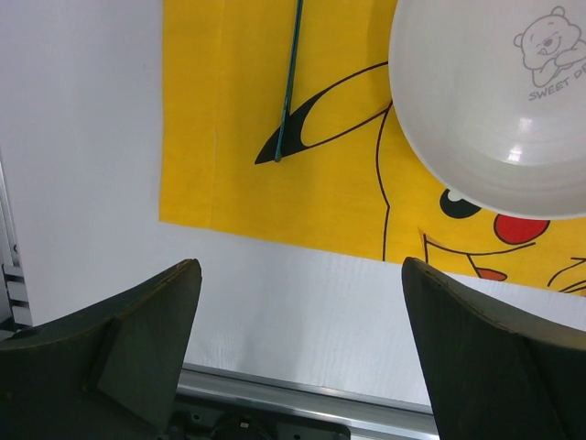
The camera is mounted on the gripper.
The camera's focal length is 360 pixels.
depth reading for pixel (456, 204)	25.3 cm
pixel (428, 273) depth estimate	12.1 cm
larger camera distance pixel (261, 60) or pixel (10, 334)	pixel (10, 334)
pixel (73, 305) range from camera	34.3 cm
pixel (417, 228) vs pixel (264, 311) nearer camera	pixel (417, 228)
